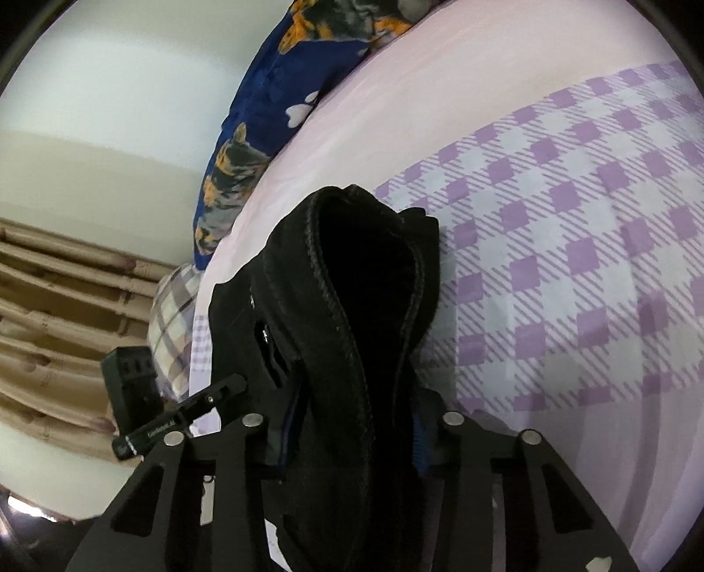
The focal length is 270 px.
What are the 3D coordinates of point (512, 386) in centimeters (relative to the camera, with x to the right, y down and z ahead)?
(6.0, 3.3, 8.4)

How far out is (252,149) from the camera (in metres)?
0.372

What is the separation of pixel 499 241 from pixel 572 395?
0.069m

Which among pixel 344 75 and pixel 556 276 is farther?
pixel 344 75

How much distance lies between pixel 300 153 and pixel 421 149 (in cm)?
22.4

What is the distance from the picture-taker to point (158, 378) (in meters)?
0.755

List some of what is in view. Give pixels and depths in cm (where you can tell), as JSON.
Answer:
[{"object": "pants", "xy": [352, 317]}, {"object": "plaid pillow", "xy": [175, 317], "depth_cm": 76.7}]

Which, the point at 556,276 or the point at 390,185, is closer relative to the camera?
the point at 556,276

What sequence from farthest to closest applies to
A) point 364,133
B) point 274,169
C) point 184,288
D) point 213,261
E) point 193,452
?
1. point 184,288
2. point 213,261
3. point 274,169
4. point 364,133
5. point 193,452

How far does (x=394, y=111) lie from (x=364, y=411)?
0.211 meters

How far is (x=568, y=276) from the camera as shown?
7.4 centimetres

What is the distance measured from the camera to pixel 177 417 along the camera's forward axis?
0.588 feet

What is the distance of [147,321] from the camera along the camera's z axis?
1.010 metres

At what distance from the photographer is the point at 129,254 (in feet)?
3.132

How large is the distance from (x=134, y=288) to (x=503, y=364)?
1380 mm

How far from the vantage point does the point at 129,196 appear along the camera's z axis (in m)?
0.618

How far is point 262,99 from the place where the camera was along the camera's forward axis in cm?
29.2

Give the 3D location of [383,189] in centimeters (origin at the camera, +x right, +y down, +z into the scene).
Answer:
(2.2, -7.2, 16.9)
